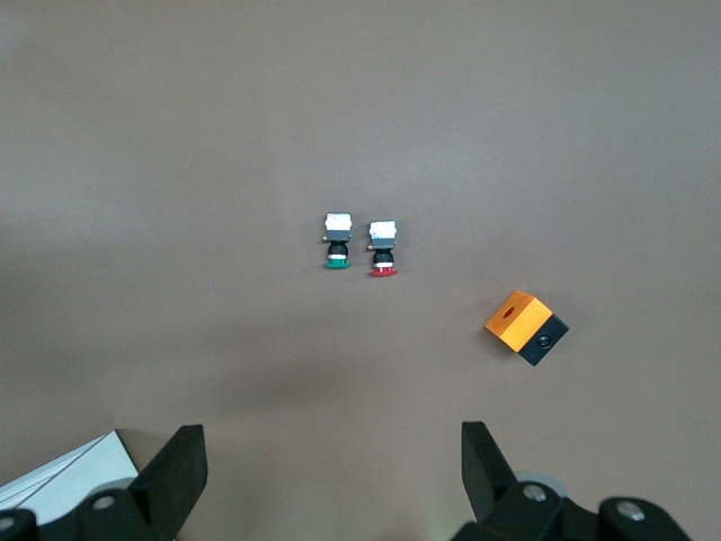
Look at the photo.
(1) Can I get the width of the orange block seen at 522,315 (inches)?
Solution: about 2.8 inches
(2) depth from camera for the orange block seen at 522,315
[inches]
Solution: about 22.7 inches
